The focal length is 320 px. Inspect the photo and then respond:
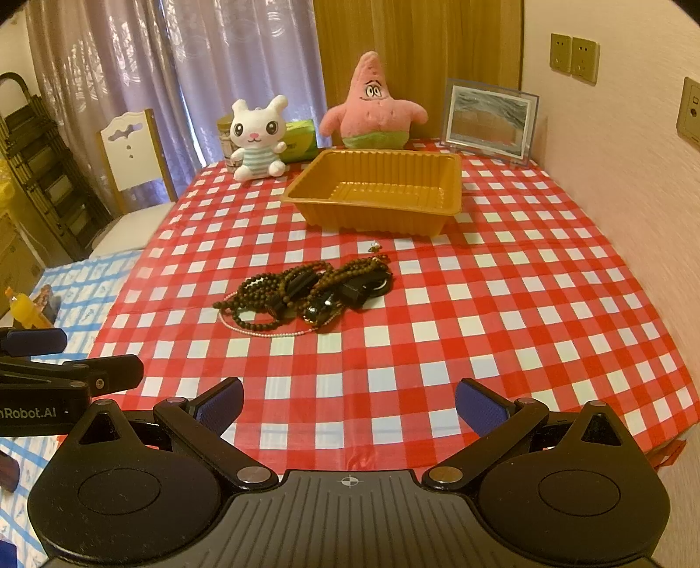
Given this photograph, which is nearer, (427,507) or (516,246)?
(427,507)

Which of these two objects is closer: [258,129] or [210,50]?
[258,129]

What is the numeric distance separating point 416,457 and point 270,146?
25.01 inches

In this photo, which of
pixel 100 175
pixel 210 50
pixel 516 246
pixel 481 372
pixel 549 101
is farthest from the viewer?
pixel 100 175

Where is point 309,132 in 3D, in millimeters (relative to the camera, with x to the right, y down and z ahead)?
(-92, -387, 673)

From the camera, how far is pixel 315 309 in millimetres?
367

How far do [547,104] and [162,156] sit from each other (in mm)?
1580

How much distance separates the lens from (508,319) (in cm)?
35.8

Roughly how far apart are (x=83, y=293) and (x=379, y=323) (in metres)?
1.15

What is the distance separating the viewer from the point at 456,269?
425mm

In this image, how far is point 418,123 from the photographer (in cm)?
68.0

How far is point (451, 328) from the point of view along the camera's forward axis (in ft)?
1.18

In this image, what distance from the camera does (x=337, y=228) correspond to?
51.9 cm

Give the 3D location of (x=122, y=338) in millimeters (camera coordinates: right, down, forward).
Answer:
(-333, 54, 395)

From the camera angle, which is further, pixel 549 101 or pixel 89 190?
pixel 89 190

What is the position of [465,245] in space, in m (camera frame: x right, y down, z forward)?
(0.172, -0.083, 0.459)

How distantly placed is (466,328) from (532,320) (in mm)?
87

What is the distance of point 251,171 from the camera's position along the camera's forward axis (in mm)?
650

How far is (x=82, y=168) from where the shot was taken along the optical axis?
1.53m

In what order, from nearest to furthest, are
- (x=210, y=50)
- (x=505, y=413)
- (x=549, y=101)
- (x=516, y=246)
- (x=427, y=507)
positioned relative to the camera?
1. (x=427, y=507)
2. (x=505, y=413)
3. (x=516, y=246)
4. (x=549, y=101)
5. (x=210, y=50)

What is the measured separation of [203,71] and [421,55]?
1248 mm

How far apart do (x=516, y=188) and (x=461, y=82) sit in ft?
0.96

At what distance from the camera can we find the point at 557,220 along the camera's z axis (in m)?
0.49
